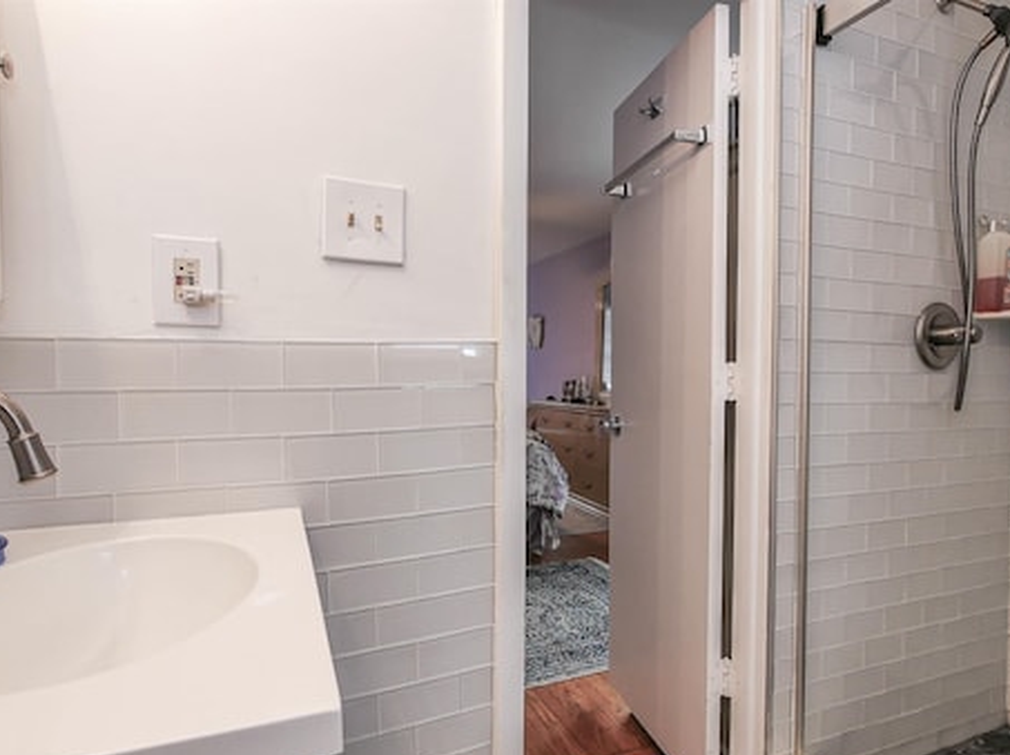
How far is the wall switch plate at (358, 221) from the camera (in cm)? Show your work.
Edges: (363, 181), (363, 263)
True size ≈ 14.5 cm
Size in pixels = 263 − 181 = 82 px
Focal length ≈ 550 px
Distance from the camera = focal length × true size / size in pixels = 550 × 14.5 / 82 = 97.3 cm
